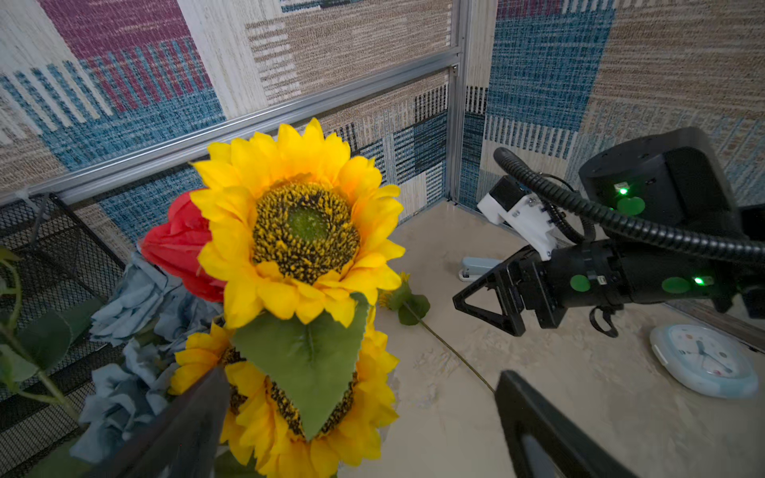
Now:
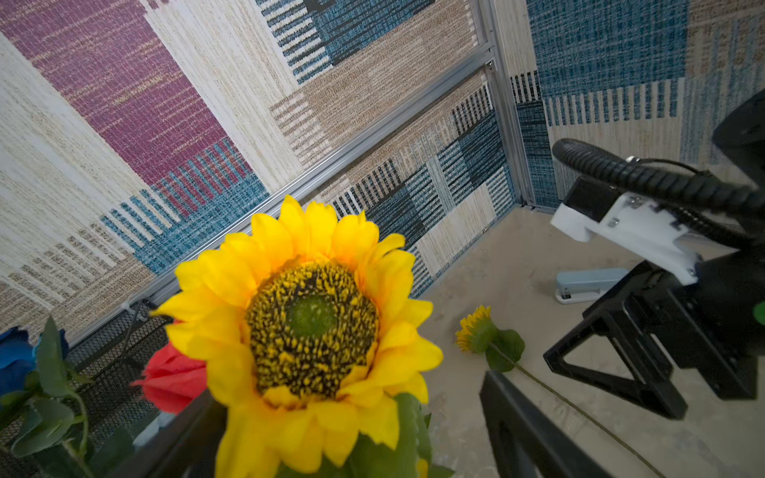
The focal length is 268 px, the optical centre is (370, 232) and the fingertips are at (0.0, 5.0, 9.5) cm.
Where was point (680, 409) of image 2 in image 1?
[521, 330]
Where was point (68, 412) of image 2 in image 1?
[1, 281]
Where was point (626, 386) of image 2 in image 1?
[496, 317]
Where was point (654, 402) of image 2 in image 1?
[509, 326]
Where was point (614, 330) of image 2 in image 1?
[498, 282]
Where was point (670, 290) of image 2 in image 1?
[534, 262]
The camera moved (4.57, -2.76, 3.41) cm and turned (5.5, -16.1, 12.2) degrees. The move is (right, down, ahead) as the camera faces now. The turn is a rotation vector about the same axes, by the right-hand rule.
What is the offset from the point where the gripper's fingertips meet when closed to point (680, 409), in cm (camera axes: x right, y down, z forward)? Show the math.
Same point in image 1: (521, 330)
Lens distortion: small
Without the rotation = (521, 330) rotated by (-5.5, 16.1, -12.2) degrees = (681, 336)
Shift in y = 336 − 409 = -73 px
Pixels from centre = 336 − 232 = 104 px
Depth = (focal length × move down − pixels from centre × move ahead) ÷ shift = (268 × (-2.76) − 104 × 3.41) ÷ (-73) = (-739.68 − 354.64) ÷ (-73) = -1094.32 ÷ (-73) = 15.0 cm
Right of the camera ≈ 17.4 cm
Down from the camera ≈ 9.3 cm
From the fingertips = (right, down, depth) − fingertips = (17.4, 9.3, 15.0) − (0.0, 5.0, 9.5) = (17.4, 4.3, 5.5) cm
Would closing now pinch that exact spot? no
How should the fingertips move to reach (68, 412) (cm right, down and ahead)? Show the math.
Same point in image 1: (1, 281)
Lens distortion: small
Without the rotation = (1, 281) rotated by (-5.5, 16.1, -12.2) degrees = (169, 345)
Shift in x = 169 − 68 = 101 px
Pixels from centre = 169 − 370 = -201 px
Depth = (focal length × move right − pixels from centre × move ahead) ÷ shift = (268 × 4.57 − (-201) × 3.41) ÷ 101 = (1224.76 − (-685.41)) ÷ 101 = 1910.17 ÷ 101 = 18.9 cm
Right of the camera ≈ -21.3 cm
Down from the camera ≈ 12.1 cm
From the fingertips = (right, down, depth) − fingertips = (-21.3, 12.1, 18.9) − (0.0, 5.0, 9.5) = (-21.3, 7.1, 9.4) cm
Would closing now pinch that exact spot? no
